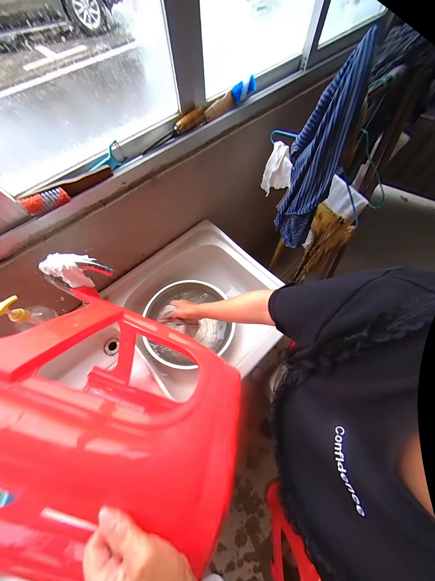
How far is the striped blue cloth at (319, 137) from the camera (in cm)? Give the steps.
Edge pixels: (373, 25), (285, 246)
Physical size across the line of sight ≈ 58.2 cm
Size in the image = sqrt((373 - 285)^2 + (246 - 25)^2) = 238 px
Focal length ≈ 190 px
Depth = focal length * physical size / size in the image = 190 * 58.2 / 238 = 46.5 cm
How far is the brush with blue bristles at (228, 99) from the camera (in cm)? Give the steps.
Edge pixels: (205, 121), (255, 80)
Physical size across the line of sight ≈ 21.0 cm
Size in the image = sqrt((255 - 205)^2 + (121 - 80)^2) = 65 px
Depth = focal length * physical size / size in the image = 190 * 21.0 / 65 = 61.4 cm
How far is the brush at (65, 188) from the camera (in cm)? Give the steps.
Edge pixels: (24, 209), (113, 173)
Physical size across the line of sight ≈ 23.6 cm
Size in the image = sqrt((113 - 24)^2 + (209 - 173)^2) = 96 px
Depth = focal length * physical size / size in the image = 190 * 23.6 / 96 = 46.7 cm
